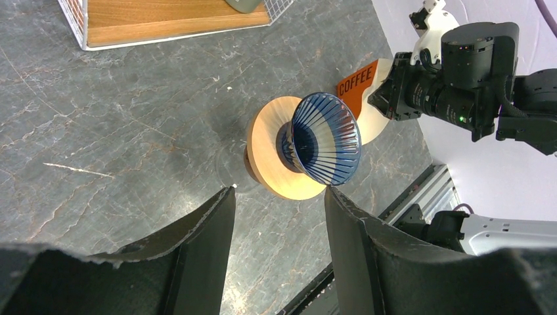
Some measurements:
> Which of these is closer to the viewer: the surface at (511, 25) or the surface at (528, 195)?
the surface at (511, 25)
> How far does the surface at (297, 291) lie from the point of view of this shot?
0.468 m
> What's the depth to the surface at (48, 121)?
0.314 m
